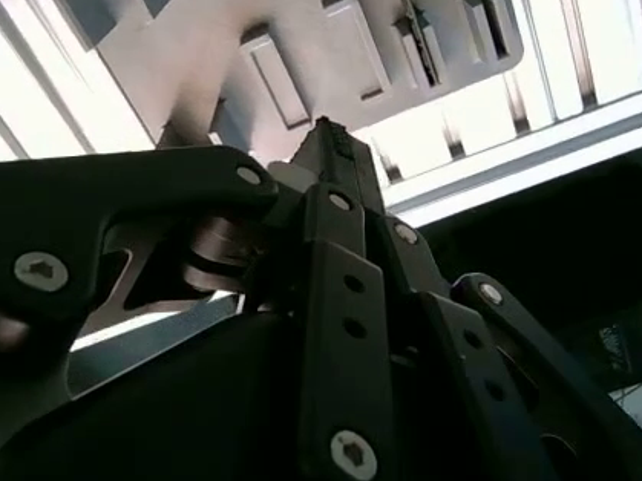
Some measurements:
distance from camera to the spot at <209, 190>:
11 cm
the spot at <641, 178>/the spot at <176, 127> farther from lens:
the spot at <641, 178>
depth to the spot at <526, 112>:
35 cm
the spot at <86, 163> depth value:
10 cm
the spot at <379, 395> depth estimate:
8 cm
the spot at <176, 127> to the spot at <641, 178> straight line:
120 cm
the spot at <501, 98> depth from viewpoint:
35 cm
